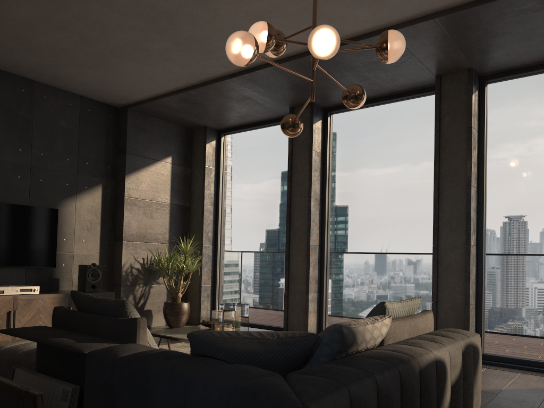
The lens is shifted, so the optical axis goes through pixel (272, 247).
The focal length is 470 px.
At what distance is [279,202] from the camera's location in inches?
259

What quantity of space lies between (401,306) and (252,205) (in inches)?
174

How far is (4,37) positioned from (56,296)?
105 inches

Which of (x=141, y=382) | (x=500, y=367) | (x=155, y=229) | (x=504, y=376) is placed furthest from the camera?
(x=155, y=229)

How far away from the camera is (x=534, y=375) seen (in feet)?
14.1

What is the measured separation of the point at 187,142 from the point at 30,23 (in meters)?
3.16

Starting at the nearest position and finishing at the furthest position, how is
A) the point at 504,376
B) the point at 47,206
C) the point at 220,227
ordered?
the point at 504,376
the point at 47,206
the point at 220,227

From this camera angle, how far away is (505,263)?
15.7 feet

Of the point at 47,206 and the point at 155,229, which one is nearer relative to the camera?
the point at 47,206

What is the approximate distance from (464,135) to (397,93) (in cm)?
109

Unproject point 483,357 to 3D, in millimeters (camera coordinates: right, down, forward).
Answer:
(2174, 1135, 4831)

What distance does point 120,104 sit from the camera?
20.9 feet

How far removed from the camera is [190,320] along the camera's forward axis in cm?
717

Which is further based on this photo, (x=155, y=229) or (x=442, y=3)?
(x=155, y=229)

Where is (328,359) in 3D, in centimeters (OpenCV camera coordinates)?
(23, 45, 190)

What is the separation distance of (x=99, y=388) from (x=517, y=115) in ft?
15.5

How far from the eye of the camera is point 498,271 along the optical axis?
4817mm

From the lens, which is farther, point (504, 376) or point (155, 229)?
point (155, 229)

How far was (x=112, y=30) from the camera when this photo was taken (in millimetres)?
4302

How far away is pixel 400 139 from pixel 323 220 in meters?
1.36

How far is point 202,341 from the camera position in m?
1.78

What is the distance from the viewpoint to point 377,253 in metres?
5.63

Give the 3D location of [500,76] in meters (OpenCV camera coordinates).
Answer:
(2.36, -1.77, 4.85)
